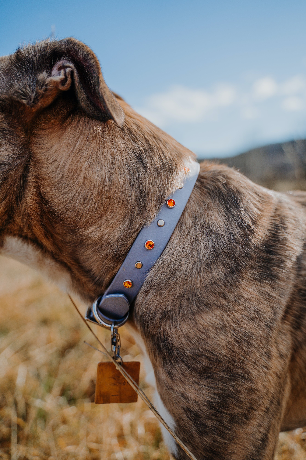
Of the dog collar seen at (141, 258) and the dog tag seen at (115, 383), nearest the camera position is the dog collar.
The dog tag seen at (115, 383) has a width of 46 millimetres.
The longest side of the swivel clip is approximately 38 millimetres.
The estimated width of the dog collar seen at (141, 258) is 22 millimetres.
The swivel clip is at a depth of 285 millimetres.
